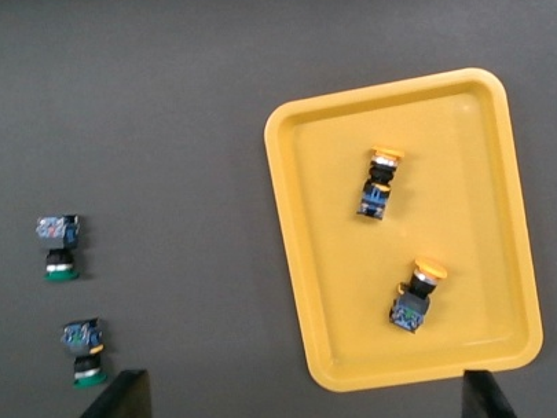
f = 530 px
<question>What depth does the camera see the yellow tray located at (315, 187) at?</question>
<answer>615 millimetres</answer>
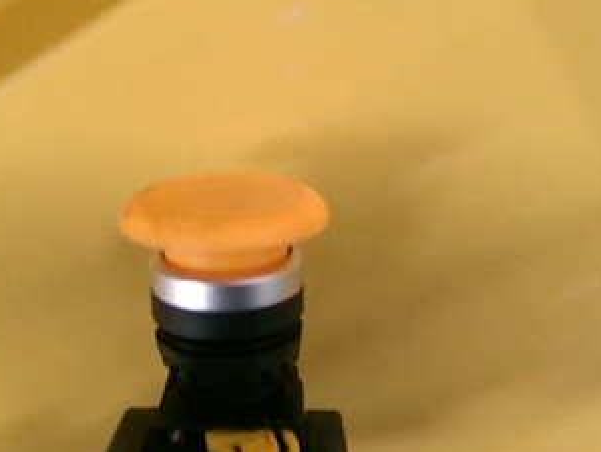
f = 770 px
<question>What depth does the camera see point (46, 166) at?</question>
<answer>175 millimetres</answer>
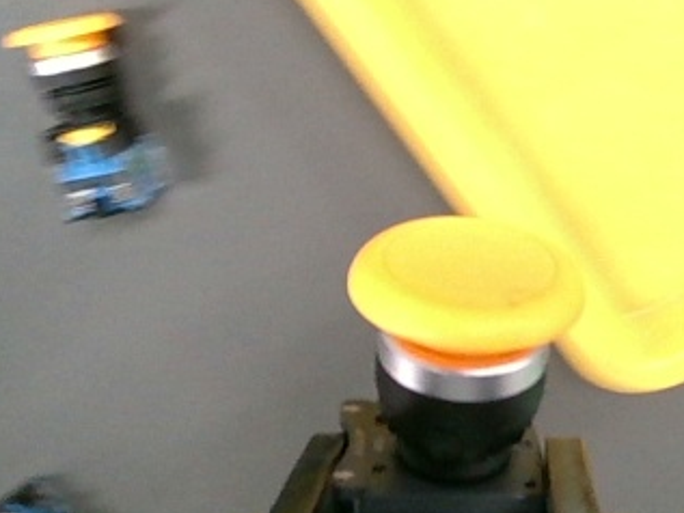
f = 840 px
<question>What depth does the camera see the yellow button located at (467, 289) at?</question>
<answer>142 millimetres</answer>
